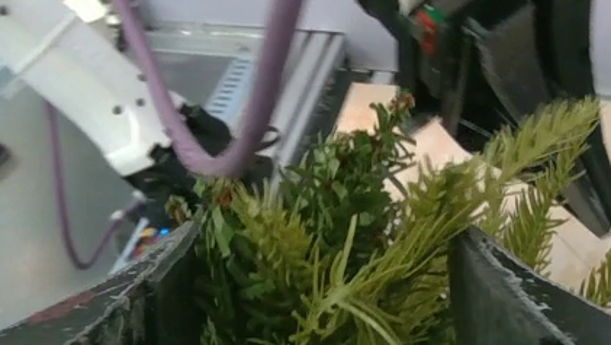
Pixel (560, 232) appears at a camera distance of 21.5 inches.
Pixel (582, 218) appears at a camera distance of 10.1 inches.
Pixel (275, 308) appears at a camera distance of 5.1 inches.
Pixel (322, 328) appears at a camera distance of 4.9 inches.
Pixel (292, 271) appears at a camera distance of 5.0 inches.
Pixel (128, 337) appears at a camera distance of 3.6 inches.
